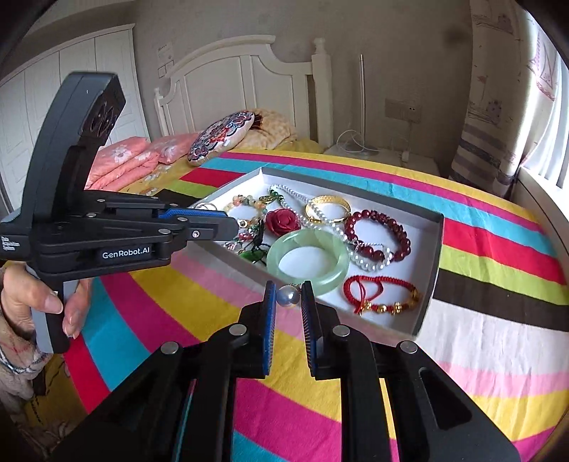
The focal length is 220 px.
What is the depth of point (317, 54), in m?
0.750
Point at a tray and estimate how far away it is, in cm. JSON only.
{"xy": [423, 225], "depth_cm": 23.0}
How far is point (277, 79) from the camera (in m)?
0.935
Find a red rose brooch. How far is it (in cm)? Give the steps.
Location: (281, 222)
Edge pixels: (267, 227), (296, 216)
Span in pixels = √((296 - 267)² + (227 - 216)²) = 31 px
Physical span ≈ 3.6 cm
Depth = focal length · physical span / span in pixels = 220 · 3.6 / 31 = 25.5 cm
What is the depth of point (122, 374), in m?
0.128
